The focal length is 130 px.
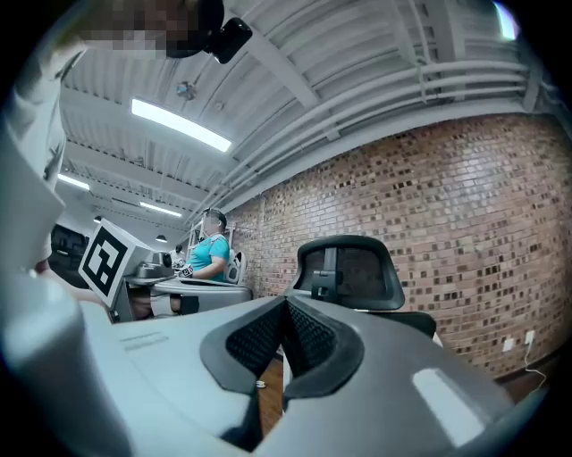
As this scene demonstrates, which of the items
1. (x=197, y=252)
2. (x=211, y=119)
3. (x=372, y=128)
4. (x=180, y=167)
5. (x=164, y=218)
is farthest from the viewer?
(x=164, y=218)

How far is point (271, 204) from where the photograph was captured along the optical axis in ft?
6.423

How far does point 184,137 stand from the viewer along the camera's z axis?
5.257 ft

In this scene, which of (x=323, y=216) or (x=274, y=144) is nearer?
(x=323, y=216)

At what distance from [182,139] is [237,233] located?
1886 millimetres

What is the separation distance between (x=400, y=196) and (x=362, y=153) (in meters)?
0.623

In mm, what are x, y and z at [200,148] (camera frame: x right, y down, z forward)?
(-1437, -1315, 1843)

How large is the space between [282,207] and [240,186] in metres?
1.039

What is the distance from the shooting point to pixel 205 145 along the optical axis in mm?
1826

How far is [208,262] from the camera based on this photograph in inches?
40.26

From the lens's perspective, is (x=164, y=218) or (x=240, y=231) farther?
(x=164, y=218)

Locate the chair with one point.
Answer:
(348, 267)

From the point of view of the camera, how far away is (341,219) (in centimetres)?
121.2

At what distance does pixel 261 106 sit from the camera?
134.2 cm

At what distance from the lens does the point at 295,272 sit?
1401 mm

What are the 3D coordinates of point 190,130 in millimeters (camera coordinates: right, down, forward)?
(-1008, -1017, 1060)

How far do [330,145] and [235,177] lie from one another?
5.301ft

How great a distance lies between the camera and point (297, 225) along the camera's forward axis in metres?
1.545
